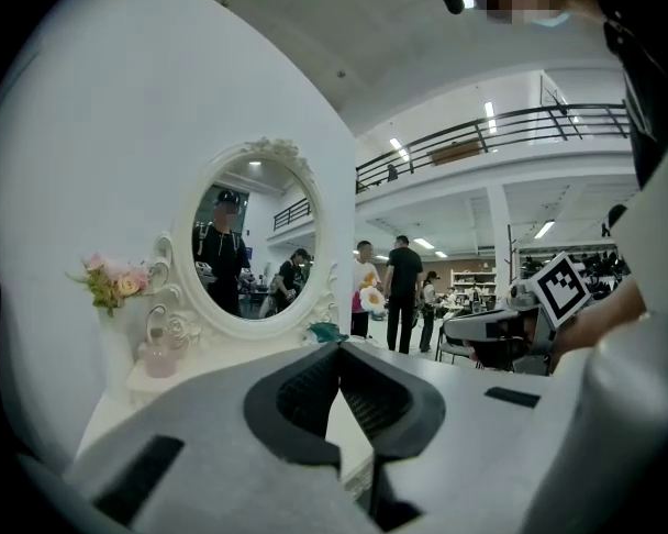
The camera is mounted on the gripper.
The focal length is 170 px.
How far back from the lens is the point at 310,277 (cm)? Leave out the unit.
67.4
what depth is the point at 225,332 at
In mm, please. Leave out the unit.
415
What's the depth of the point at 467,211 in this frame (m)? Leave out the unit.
2.559
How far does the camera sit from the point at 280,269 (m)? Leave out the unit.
0.614
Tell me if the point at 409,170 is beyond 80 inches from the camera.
yep
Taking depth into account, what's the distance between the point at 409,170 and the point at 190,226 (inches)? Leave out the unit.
132.0
